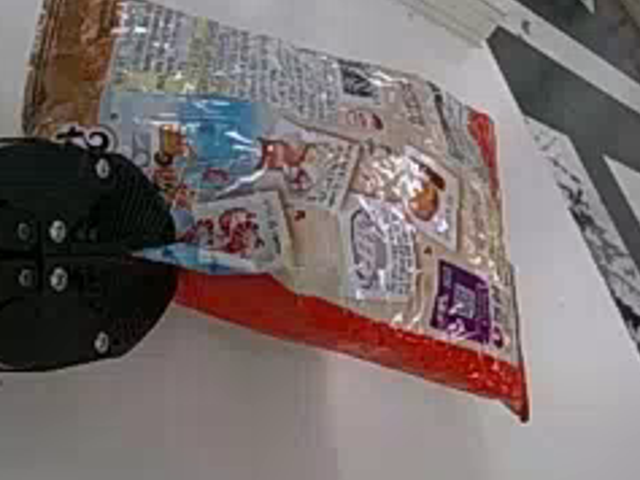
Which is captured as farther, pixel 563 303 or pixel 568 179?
pixel 568 179

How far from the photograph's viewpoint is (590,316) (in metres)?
0.46

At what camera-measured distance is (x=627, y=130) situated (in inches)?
150.74

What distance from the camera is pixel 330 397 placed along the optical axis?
0.28m

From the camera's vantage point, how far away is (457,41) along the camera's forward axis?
64.6cm

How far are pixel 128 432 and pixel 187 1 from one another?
0.29 meters

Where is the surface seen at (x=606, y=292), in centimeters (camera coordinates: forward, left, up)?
(50.3, -25.5, -4.7)

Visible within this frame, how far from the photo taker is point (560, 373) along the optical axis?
395mm

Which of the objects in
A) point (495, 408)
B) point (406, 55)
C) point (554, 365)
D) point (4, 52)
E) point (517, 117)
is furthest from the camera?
point (517, 117)

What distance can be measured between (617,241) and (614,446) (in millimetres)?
2544

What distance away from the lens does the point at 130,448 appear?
0.713 ft

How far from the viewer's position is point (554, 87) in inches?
132.27

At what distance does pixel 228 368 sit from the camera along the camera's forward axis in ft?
0.84

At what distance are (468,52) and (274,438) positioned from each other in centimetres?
52.8

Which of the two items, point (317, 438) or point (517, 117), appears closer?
point (317, 438)

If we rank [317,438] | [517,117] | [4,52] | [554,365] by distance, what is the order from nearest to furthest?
[317,438] → [4,52] → [554,365] → [517,117]

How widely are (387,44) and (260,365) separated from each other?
369 millimetres

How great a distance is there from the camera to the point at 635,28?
6.30m

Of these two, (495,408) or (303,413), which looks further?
(495,408)

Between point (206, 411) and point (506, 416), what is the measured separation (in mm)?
188

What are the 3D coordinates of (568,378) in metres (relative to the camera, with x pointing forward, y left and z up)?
(0.397, -0.174, -0.097)

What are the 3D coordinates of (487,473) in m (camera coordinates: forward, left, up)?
(0.305, -0.090, -0.125)

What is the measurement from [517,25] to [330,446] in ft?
12.60
